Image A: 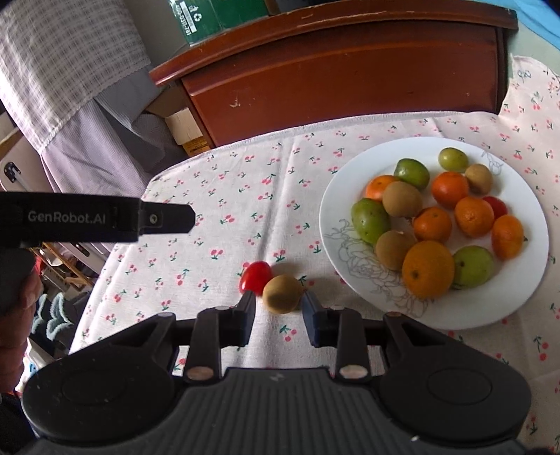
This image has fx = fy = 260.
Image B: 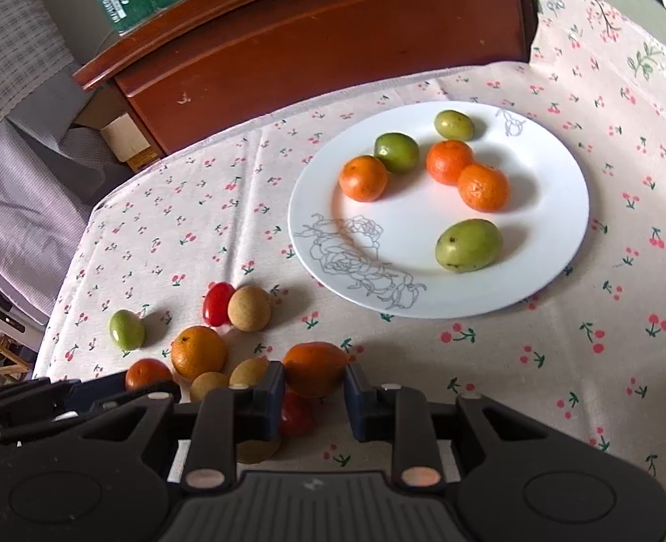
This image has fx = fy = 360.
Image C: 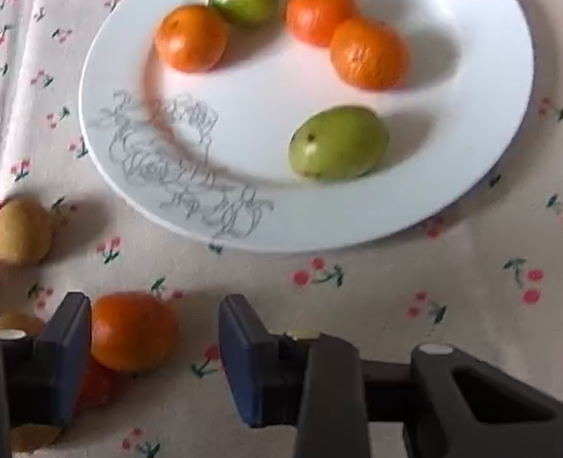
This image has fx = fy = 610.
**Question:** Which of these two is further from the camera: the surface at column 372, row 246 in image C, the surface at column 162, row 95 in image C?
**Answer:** The surface at column 162, row 95 in image C lies farther out.

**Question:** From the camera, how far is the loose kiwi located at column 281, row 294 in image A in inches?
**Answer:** Roughly 5.9 inches from the viewpoint.

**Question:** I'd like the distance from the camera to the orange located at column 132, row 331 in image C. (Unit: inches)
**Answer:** Maybe 7.6 inches.

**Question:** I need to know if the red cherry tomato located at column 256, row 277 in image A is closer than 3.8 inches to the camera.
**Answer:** no

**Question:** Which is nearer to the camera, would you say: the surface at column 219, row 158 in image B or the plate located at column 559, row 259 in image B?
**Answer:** The plate located at column 559, row 259 in image B is nearer the lens.

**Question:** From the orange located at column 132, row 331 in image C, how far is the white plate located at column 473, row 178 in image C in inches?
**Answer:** That's roughly 5.1 inches.

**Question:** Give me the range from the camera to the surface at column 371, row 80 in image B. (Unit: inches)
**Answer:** The depth is 13.6 inches.

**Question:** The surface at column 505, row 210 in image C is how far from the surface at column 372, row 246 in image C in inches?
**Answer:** Around 2.1 inches.

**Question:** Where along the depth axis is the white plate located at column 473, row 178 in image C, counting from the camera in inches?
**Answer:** Roughly 8.4 inches.

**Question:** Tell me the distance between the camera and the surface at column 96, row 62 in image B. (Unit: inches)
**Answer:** Roughly 10.6 inches from the viewpoint.

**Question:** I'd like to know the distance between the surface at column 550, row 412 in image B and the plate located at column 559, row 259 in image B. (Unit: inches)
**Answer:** About 3.2 inches.

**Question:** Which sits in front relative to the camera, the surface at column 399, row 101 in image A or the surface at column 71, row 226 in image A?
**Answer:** It looks like the surface at column 71, row 226 in image A is nearer.

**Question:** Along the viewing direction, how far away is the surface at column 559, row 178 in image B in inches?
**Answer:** That's 8.1 inches.

